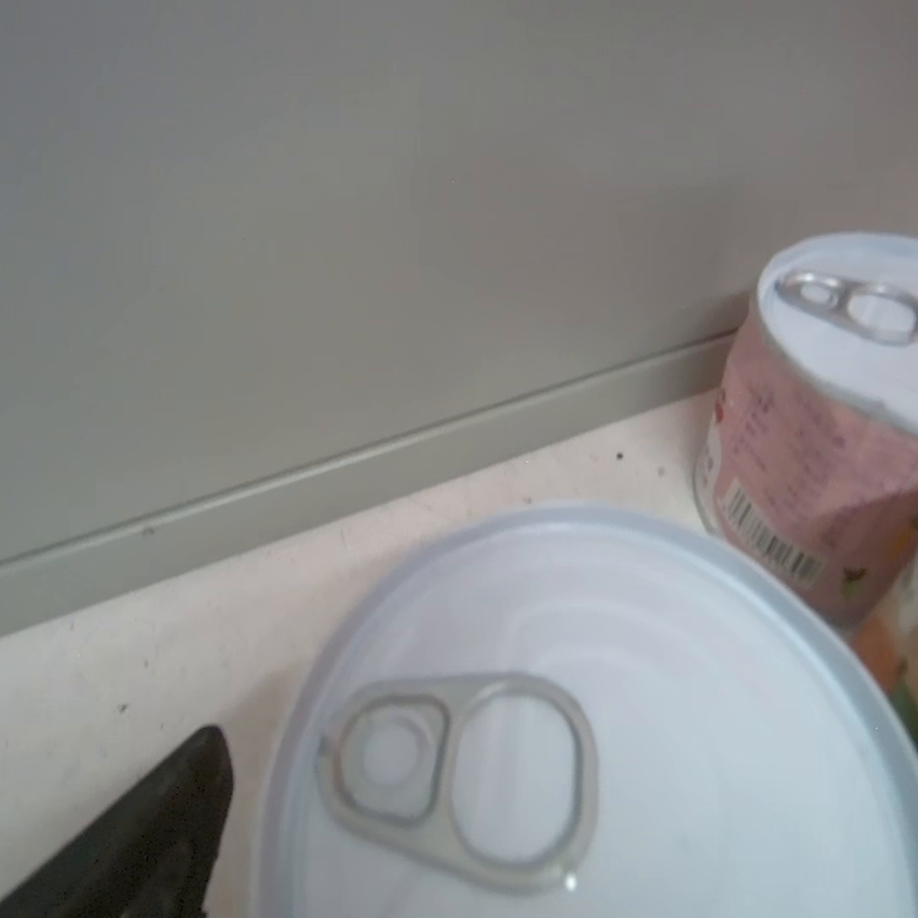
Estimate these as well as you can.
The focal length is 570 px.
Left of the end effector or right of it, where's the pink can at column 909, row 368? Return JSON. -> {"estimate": "right"}
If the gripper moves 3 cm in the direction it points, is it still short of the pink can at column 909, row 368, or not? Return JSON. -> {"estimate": true}
